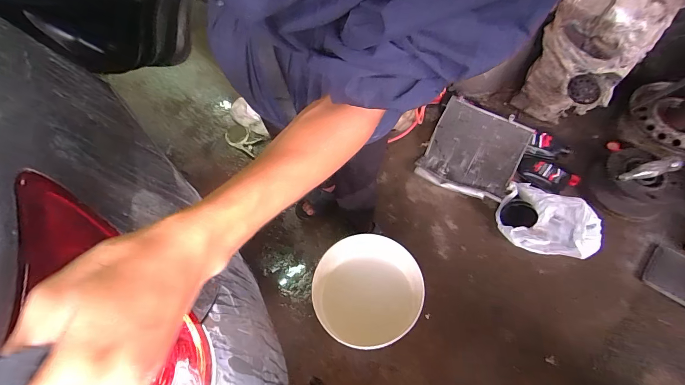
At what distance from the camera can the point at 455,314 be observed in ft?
3.904

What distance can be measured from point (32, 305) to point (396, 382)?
1.115 metres

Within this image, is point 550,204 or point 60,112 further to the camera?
point 550,204

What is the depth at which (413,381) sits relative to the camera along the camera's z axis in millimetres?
1079

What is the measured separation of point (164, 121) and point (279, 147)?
157.7 cm

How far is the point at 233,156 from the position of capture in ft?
4.933

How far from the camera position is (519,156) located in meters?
1.300

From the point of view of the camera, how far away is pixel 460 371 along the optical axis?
3.587 feet

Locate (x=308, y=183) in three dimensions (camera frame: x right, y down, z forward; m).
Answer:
(-0.032, -0.008, 0.314)

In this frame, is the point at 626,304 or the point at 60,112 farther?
the point at 626,304

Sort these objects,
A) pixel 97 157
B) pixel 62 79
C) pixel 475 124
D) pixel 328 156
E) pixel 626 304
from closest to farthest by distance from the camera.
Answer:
pixel 328 156 < pixel 97 157 < pixel 62 79 < pixel 626 304 < pixel 475 124

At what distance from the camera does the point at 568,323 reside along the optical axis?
3.787ft

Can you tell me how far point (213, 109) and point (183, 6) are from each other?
0.627 meters

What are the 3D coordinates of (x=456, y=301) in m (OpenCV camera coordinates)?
(0.418, 0.402, 1.211)

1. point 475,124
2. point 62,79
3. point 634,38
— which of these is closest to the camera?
point 62,79

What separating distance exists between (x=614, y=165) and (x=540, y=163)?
22.0 centimetres

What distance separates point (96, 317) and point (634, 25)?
4.542 ft

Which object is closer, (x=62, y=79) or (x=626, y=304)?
(x=62, y=79)

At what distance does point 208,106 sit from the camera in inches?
65.74

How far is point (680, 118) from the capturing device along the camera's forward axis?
1048 millimetres

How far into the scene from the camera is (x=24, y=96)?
40.3cm

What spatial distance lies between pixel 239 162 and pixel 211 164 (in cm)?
13.2

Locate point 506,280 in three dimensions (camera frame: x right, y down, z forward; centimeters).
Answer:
(60.8, 32.8, 122.4)
